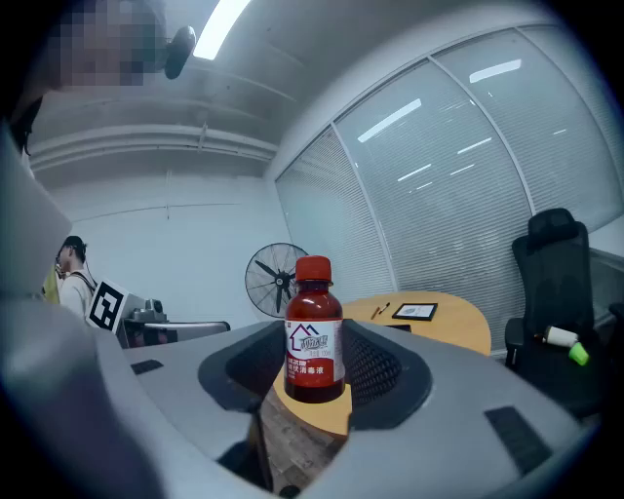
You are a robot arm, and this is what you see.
What depth does the camera see the spot at pixel 432,180 at?
Options: 80.7 centimeters | 23.9 centimeters | 43.9 centimeters | 13.0 centimeters

80.7 centimeters

The spot at pixel 219,248 is less than 320 centimeters from camera, true?
Options: No | Yes

Yes

how much farther is the spot at pixel 292,290 compared to the small red-capped bottle at 312,332
Options: 149.7 centimeters | 248.5 centimeters

149.7 centimeters

Find which of the spot at pixel 231,345 and the spot at pixel 312,175 lies farther from the camera.
Options: the spot at pixel 312,175 | the spot at pixel 231,345

the spot at pixel 312,175

Now find how far the small red-capped bottle at 312,332 is from the spot at pixel 303,272.
Options: 2.3 centimeters | 4.8 centimeters

4.8 centimeters

